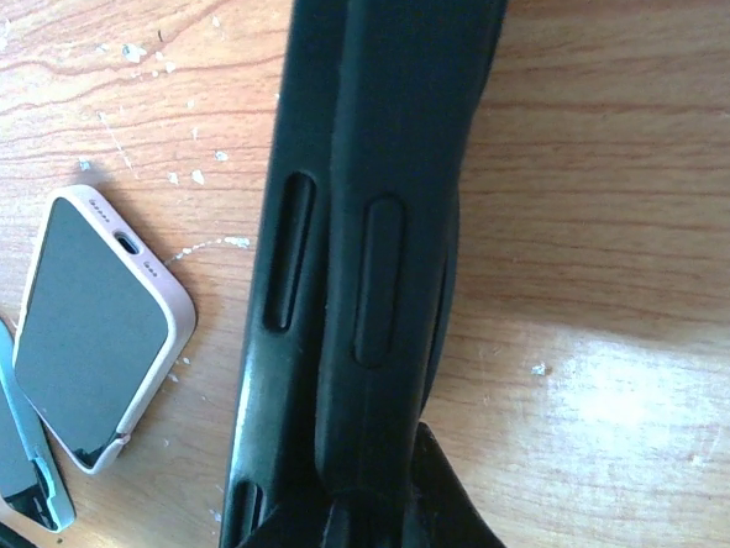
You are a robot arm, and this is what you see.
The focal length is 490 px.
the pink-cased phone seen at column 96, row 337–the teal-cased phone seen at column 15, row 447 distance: 164 mm
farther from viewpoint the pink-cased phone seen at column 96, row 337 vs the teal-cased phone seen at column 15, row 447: the teal-cased phone
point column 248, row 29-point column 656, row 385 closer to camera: point column 656, row 385
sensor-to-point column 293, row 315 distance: 62 mm
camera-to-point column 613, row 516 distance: 118 mm
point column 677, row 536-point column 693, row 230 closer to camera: point column 693, row 230
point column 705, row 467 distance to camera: 103 mm
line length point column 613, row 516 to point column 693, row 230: 74 mm
